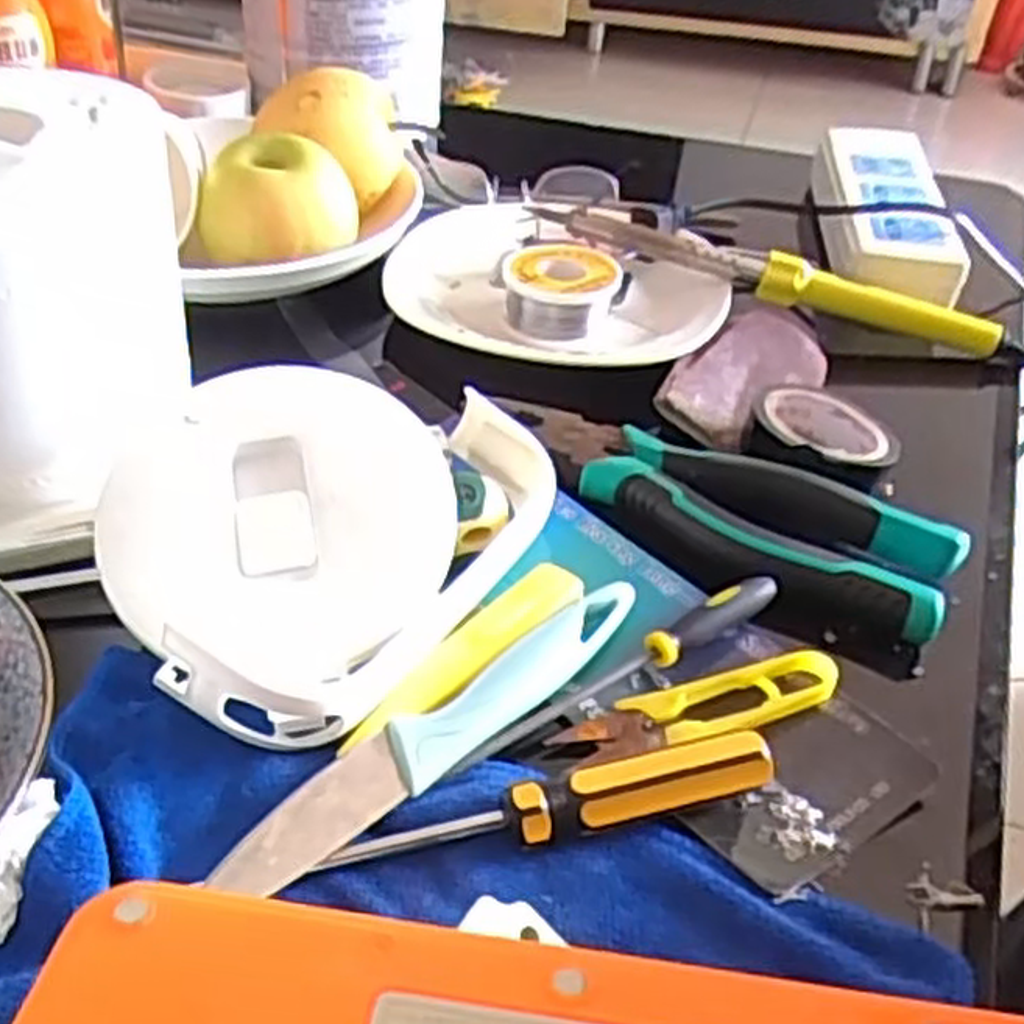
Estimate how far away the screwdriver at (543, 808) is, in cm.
31.2
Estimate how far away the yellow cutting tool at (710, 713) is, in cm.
35.0
